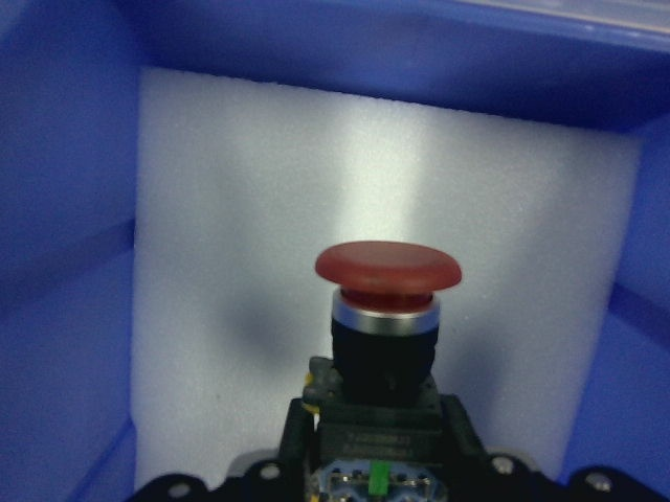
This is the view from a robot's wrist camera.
<question>At what distance from the camera does the red button seen at column 387, row 267 appear? Round it.</question>
<answer>Approximately 13 centimeters.</answer>
<question>Where along the depth axis is point column 394, row 419, counting from the camera? Round it.</question>
<answer>Approximately 13 centimeters.</answer>
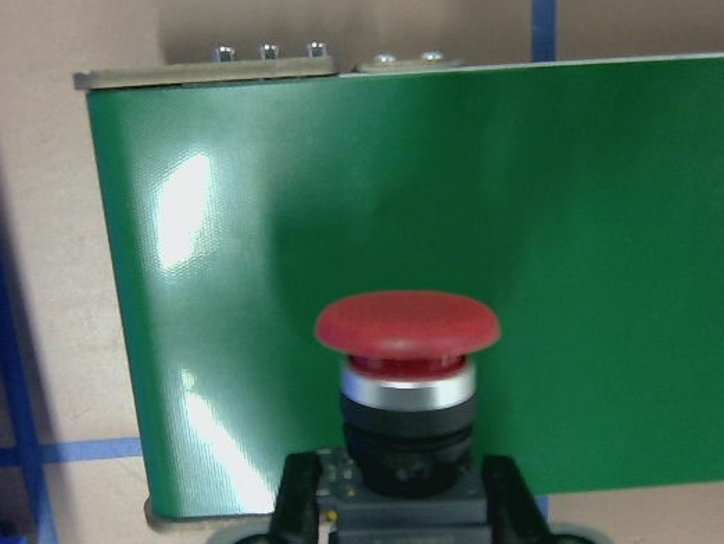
<question>At what distance from the camera does the red mushroom-capped push button seen at column 407, row 326 appear? Round it.</question>
<answer>Approximately 15 centimeters.</answer>
<question>Where along the depth axis is point column 653, row 379, counting from the camera? Round it.</question>
<answer>Approximately 23 centimeters.</answer>
